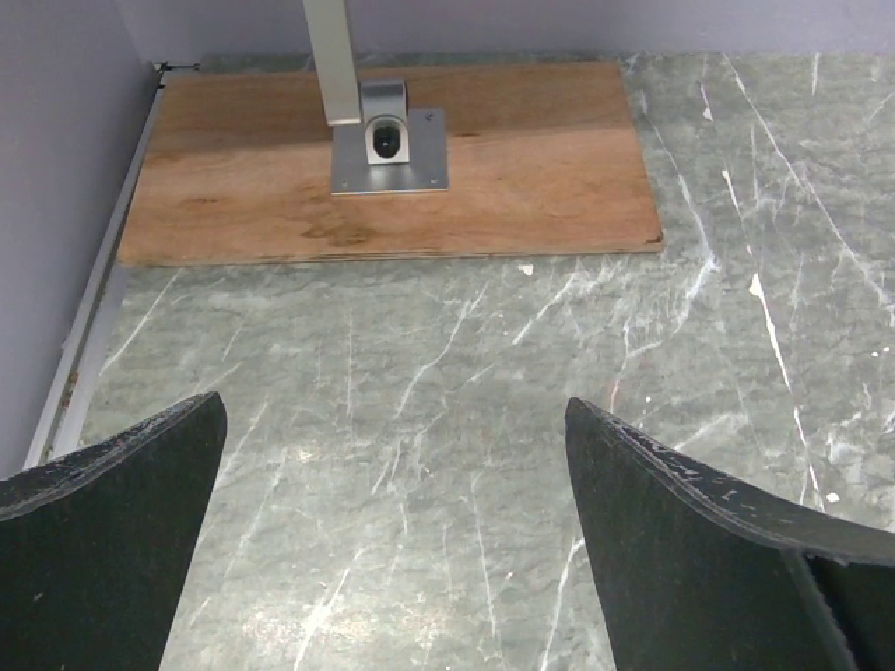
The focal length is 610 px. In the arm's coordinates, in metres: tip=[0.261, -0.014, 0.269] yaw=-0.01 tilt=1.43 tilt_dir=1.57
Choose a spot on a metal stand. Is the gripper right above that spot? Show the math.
Metal stand: pixel (386, 136)
Going straight down, the gripper lands at: (414, 585)
Gap right in the image ≈ -0.026 m
Gap up in the image ≈ 0.327 m
Image right, in the arm's axes = (cos(yaw), sin(yaw)) = (cos(-0.01), sin(-0.01)) = (1.000, -0.010)
Image up, in the arm's axes = (-sin(yaw), cos(yaw)) = (0.010, 1.000)
Move = gap right · image right + gap up · image up = -0.026 · (1.000, -0.010) + 0.327 · (0.010, 1.000) = (-0.023, 0.327) m
Target = tip + move = (0.261, -0.014) + (-0.023, 0.327) = (0.238, 0.313) m
Distance to move = √((-0.023)² + 0.327²) = 0.328 m
Lined up (within 0.02 m)? 0.328 ≥ 0.02, so no
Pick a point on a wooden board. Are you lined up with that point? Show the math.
Wooden board: pixel (547, 195)
Going straight down, the gripper lands at: (414, 585)
Gap right in the image ≈ 0.107 m
Gap up in the image ≈ 0.303 m
Image right, in the arm's axes = (cos(yaw), sin(yaw)) = (cos(-0.01), sin(-0.01)) = (1.000, -0.010)
Image up, in the arm's axes = (-sin(yaw), cos(yaw)) = (0.010, 1.000)
Move = gap right · image right + gap up · image up = 0.107 · (1.000, -0.010) + 0.303 · (0.010, 1.000) = (0.110, 0.302) m
Target = tip + move = (0.261, -0.014) + (0.110, 0.302) = (0.371, 0.288) m
Distance to move = √(0.110² + 0.302²) = 0.321 m
Lined up (within 0.02 m)? 0.321 ≥ 0.02, so no
